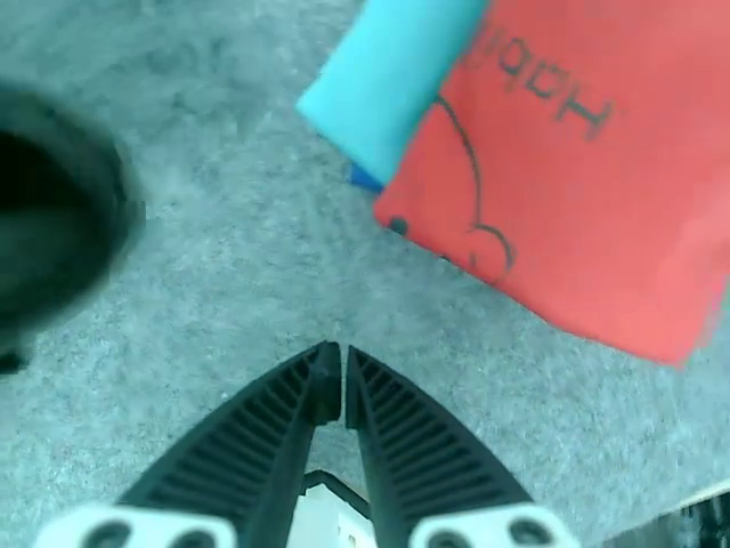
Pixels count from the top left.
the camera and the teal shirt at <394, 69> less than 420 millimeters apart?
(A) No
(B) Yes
(B)
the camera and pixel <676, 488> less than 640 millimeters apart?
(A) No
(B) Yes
(B)
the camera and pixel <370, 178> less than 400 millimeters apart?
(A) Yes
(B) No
(A)
